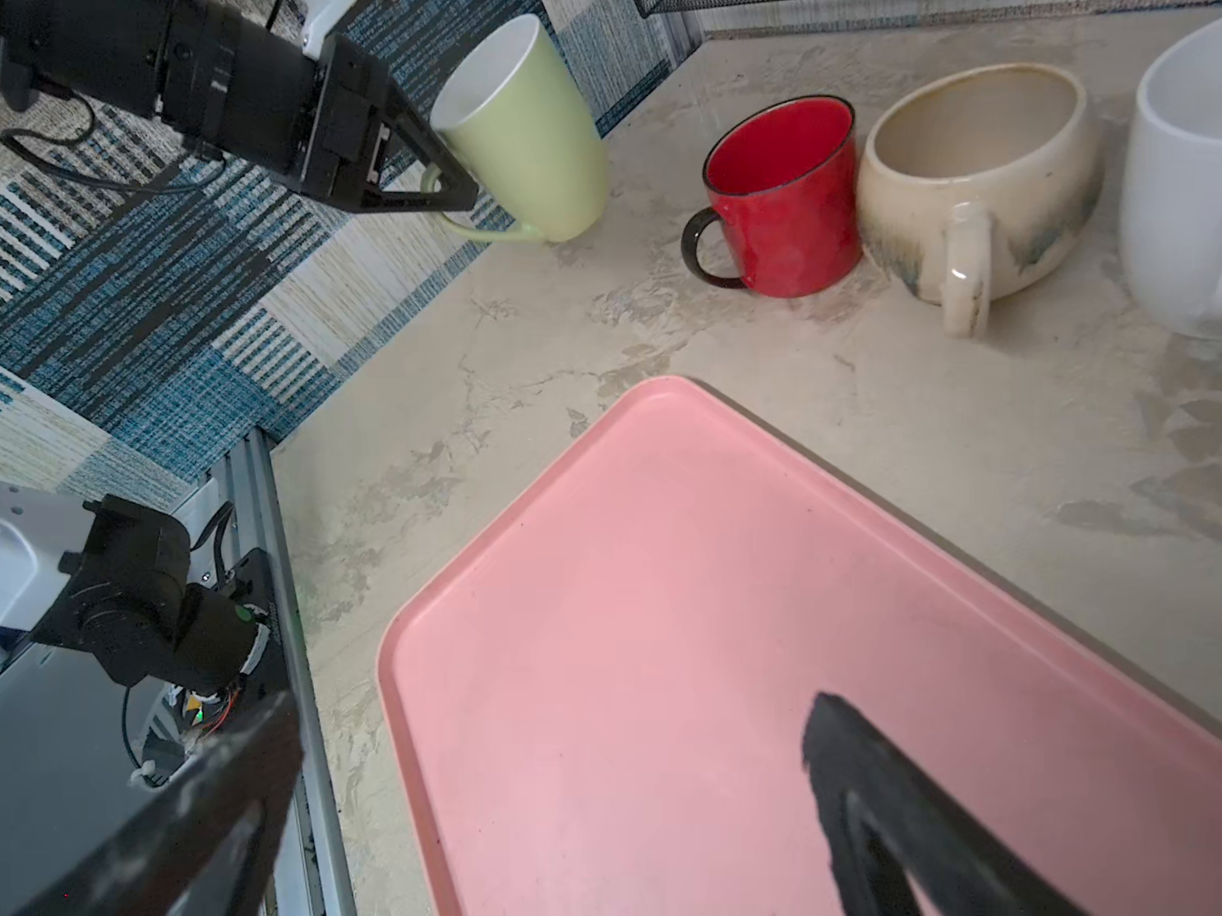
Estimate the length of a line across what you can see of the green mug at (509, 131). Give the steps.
Real size ~ 9.1 cm
Opposite edges: (443, 139), (594, 123)
Size in pixels = sqrt((594 - 443)**2 + (139 - 123)**2) = 152 px
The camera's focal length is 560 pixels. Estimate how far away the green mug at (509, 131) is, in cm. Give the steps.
Depth = focal length * real size / size in pixels = 560 * 9.1 / 152 = 33.5 cm
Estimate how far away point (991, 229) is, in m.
0.242
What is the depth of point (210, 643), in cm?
39.7
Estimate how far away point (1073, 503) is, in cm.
23.4
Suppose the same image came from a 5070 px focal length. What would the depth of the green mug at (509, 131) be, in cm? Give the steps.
Depth = focal length * real size / size in pixels = 5070 * 9.1 / 152 = 303.5 cm
